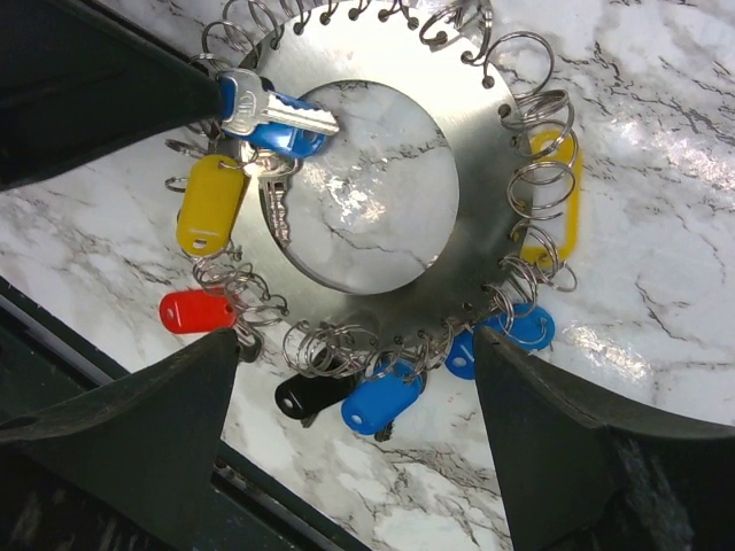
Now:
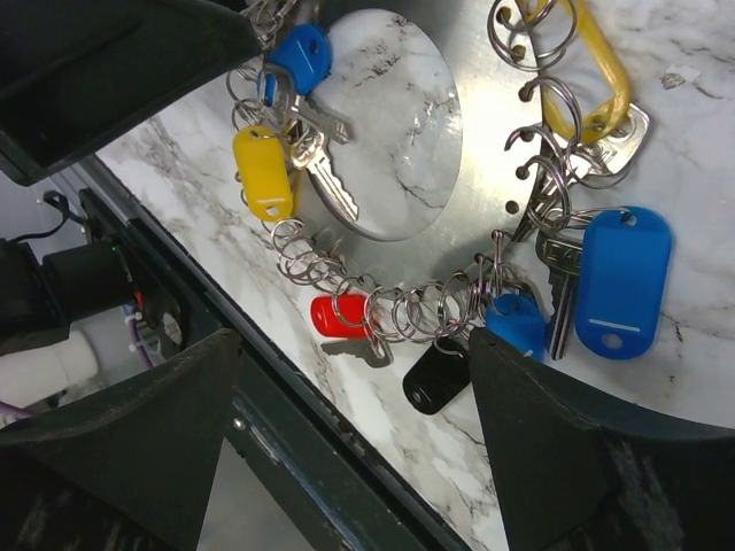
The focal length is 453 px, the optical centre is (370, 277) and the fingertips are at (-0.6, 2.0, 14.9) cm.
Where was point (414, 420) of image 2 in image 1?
[320, 443]
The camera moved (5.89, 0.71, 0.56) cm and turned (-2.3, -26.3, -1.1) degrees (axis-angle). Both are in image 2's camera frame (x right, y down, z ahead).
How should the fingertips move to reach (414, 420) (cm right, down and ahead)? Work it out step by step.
Match in image 1: (320, 443)
Lens distortion: small
With the camera's turn undone = (320, 443) rotated by (2.3, 26.3, 1.1) degrees = (531, 432)
Disparity in x = 531 - 414 = 117 px
Pixels from centre = 531 - 370 = 161 px
Depth = (focal length * move right - pixels from centre * move ahead) / disparity = (453 * 5.89 - 161 * 0.56) / 117 = (2668.17 - 90.16) / 117 = 2578.01 / 117 = 22.0 cm
Right of the camera = (x - centre x) * depth / focal length = (414 - 370) * 22.0 / 453 = 2.1 cm
Down from the camera = (y - centre y) * depth / focal length = (420 - 277) * 22.0 / 453 = 6.9 cm
Offset = (right, down, depth) - fingertips = (2.1, 6.9, 22.0) - (-0.6, 2.0, 14.9) = (2.7, 4.9, 7.1) cm
Between the fingers? no
